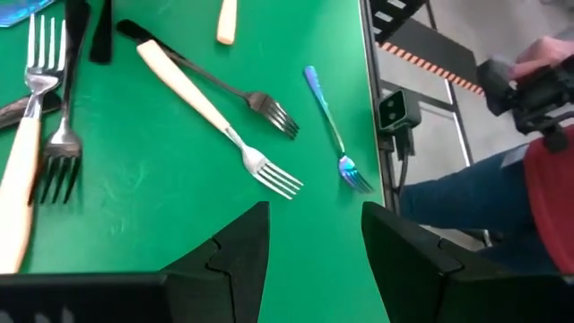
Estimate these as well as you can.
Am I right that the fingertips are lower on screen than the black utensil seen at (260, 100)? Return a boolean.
True.
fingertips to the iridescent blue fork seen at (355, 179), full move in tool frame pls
Right: 64 mm, down: 75 mm, forward: 212 mm.
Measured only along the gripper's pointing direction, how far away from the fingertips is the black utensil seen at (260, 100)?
212 mm.
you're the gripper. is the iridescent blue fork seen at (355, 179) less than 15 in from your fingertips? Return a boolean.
True
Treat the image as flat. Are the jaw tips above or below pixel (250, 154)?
Below.
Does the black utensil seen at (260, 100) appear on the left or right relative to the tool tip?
Left.
